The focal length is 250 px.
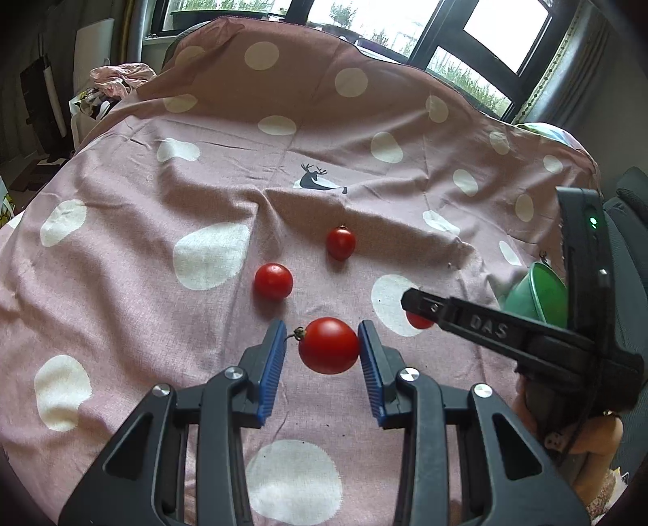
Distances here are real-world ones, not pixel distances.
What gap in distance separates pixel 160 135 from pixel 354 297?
1.117 ft

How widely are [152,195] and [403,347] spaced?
29.3cm

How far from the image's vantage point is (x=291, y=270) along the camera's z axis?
221 millimetres

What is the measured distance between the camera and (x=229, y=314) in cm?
14.8

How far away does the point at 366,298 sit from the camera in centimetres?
22.9

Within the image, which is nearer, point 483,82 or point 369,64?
point 369,64

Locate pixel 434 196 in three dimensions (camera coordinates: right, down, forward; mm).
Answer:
(191, -119, 393)

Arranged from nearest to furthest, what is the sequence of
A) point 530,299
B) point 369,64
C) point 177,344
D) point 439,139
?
point 177,344
point 530,299
point 369,64
point 439,139

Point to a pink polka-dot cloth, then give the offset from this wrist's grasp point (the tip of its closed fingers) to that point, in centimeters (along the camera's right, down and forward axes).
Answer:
(203, 182), offset (-11.5, -11.3, 7.6)

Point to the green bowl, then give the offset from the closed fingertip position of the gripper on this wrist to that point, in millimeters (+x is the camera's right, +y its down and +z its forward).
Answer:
[535, 295], offset (235, 0, 71)

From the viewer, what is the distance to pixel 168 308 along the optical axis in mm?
146

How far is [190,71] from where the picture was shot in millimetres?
316

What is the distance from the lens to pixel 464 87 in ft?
3.02

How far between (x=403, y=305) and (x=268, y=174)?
0.22 metres

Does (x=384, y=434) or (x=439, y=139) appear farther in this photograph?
(x=439, y=139)

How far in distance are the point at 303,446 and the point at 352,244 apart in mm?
181

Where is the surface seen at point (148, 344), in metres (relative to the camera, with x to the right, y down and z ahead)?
(-0.113, 0.051, 0.124)

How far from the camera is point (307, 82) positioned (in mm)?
380

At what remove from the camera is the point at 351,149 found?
1.219 feet
